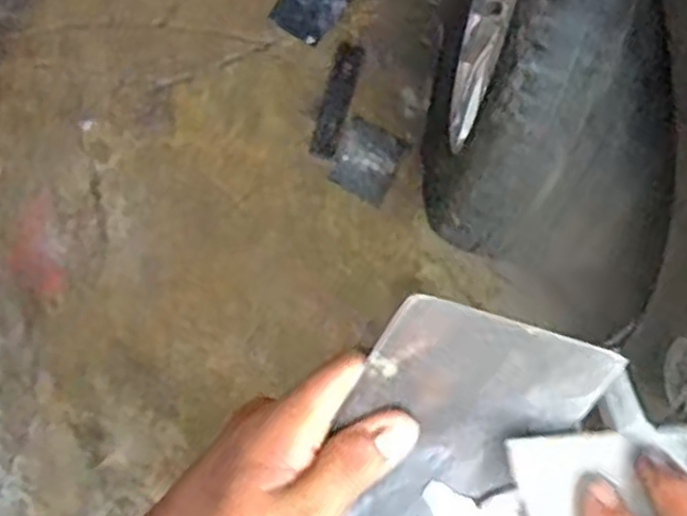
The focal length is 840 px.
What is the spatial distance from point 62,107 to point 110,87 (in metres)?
0.09

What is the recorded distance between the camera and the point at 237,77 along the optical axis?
1.63 meters

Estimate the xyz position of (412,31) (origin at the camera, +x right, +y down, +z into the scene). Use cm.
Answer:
(13.2, -43.3, 163.8)

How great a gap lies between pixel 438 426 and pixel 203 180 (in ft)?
4.31

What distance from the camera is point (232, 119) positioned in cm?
162.4

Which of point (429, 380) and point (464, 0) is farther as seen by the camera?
point (464, 0)

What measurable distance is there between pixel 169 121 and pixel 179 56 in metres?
0.13

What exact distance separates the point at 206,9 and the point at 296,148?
12.36 inches

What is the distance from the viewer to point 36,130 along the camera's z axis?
5.144 ft

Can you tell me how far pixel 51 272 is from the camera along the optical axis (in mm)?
1524

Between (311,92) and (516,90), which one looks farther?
(311,92)

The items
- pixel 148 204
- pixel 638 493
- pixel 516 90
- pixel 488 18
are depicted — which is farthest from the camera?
pixel 148 204

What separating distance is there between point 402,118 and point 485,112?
0.57m

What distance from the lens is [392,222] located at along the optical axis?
1.58 meters

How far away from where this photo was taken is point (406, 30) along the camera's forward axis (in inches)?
64.62

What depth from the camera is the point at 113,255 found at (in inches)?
60.95

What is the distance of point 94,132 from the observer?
5.149ft

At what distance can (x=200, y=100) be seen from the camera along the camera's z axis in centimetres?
162.2

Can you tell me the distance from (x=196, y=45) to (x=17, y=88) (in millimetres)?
338

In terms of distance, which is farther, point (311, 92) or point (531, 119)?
point (311, 92)

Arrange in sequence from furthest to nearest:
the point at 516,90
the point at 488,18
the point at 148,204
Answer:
the point at 148,204
the point at 488,18
the point at 516,90

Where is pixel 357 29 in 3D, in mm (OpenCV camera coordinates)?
(28, -439, 1648)

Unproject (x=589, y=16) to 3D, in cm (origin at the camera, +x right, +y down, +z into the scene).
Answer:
(25.9, -25.3, 89.4)
